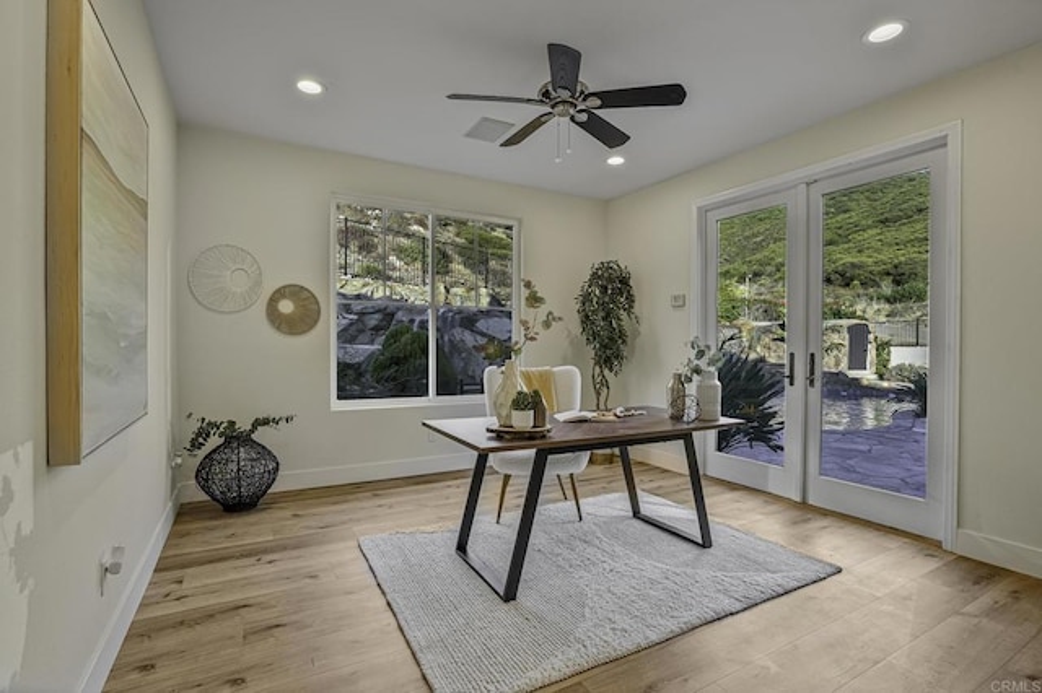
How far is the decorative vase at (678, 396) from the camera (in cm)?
283.9
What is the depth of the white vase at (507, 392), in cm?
241.4
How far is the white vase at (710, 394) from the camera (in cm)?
279.9
